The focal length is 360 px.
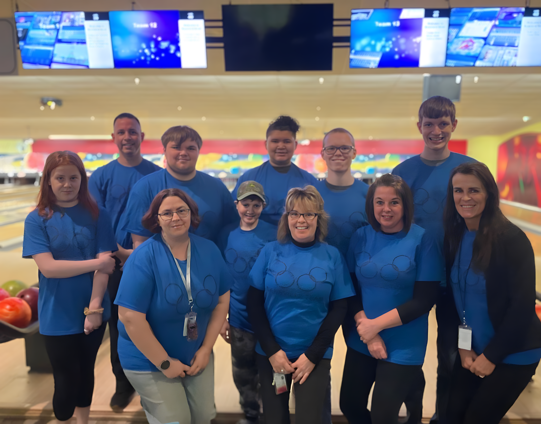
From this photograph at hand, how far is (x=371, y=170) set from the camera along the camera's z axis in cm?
772

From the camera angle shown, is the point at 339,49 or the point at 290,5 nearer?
the point at 290,5

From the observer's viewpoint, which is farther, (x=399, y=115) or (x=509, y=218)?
(x=509, y=218)

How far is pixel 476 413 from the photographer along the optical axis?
1206 mm

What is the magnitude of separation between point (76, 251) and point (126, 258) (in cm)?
32

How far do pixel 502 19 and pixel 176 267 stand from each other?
2.51m

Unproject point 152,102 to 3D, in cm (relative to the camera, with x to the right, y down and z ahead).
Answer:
(-156, -145, 483)

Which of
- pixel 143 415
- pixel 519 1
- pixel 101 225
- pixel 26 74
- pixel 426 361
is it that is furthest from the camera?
pixel 26 74

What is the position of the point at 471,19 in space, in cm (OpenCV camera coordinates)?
(128, -123, 232)

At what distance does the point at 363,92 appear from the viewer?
14.8ft

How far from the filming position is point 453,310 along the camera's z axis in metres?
1.34

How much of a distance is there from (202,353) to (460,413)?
0.92 meters

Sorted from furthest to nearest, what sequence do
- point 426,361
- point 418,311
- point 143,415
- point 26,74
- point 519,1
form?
1. point 26,74
2. point 519,1
3. point 426,361
4. point 143,415
5. point 418,311

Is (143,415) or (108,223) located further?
(143,415)

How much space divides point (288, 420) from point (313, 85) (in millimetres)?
3707

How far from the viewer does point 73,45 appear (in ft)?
8.20

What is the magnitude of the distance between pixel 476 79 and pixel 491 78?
167 millimetres

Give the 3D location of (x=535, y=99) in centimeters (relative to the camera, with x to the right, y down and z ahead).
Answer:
(359, -152, 495)

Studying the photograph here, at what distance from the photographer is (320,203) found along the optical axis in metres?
1.29

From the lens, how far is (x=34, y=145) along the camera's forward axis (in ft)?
30.2

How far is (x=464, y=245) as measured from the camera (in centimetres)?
124

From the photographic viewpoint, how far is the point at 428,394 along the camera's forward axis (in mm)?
1882

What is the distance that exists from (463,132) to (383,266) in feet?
25.0
